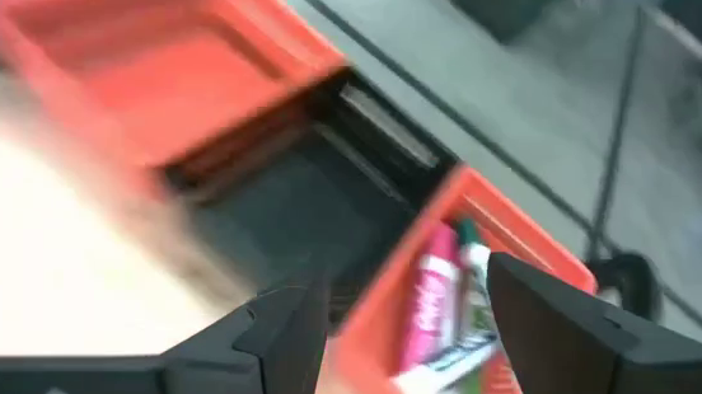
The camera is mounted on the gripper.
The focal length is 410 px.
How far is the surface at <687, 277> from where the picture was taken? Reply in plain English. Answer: Close to 196.4 cm.
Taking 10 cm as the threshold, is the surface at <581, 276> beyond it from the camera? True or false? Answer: true
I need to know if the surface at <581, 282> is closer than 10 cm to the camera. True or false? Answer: false
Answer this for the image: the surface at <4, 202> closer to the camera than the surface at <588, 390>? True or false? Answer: false
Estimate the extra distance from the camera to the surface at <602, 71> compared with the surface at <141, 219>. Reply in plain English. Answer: 258.8 cm more distance.
